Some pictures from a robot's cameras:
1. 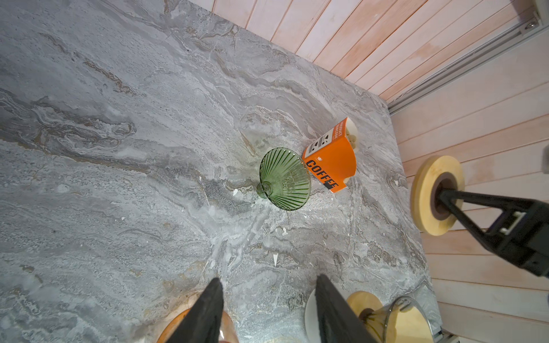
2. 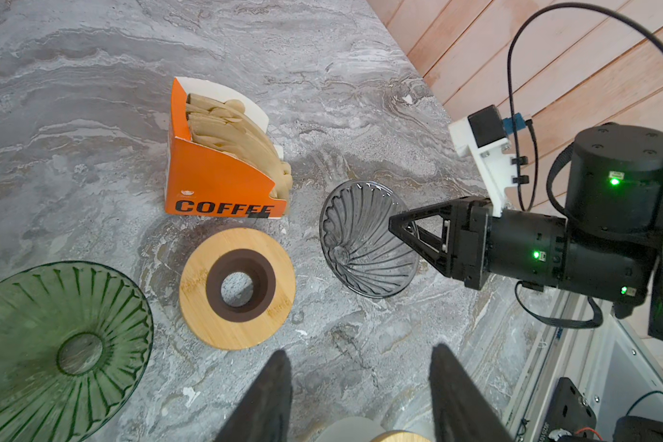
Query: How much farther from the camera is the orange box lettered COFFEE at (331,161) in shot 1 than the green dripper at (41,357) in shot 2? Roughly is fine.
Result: 0.17 m
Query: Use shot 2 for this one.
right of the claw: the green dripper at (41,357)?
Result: Nope
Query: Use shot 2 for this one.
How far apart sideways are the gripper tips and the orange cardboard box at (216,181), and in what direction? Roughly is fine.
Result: Left: 0.12 m
